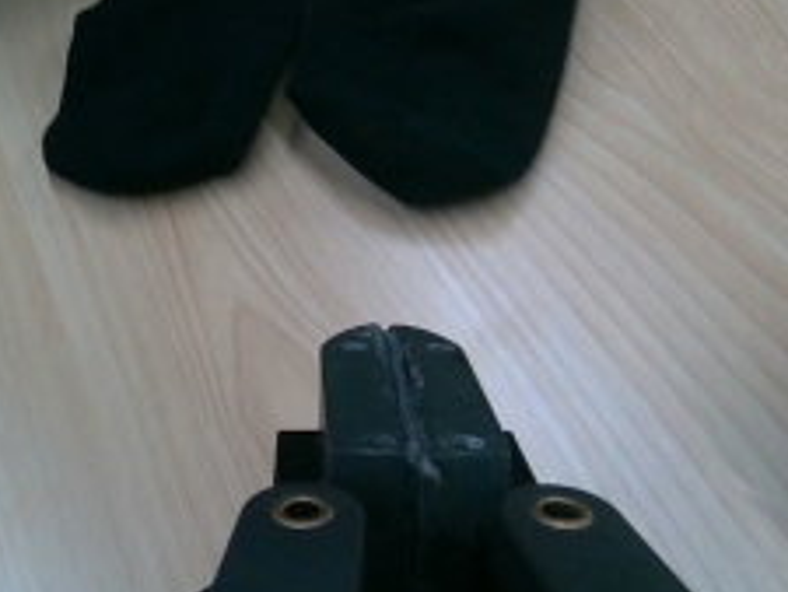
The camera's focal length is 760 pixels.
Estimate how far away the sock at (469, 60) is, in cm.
23.1
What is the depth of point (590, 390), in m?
0.183
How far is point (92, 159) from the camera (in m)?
0.235
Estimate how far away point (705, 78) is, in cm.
22.2
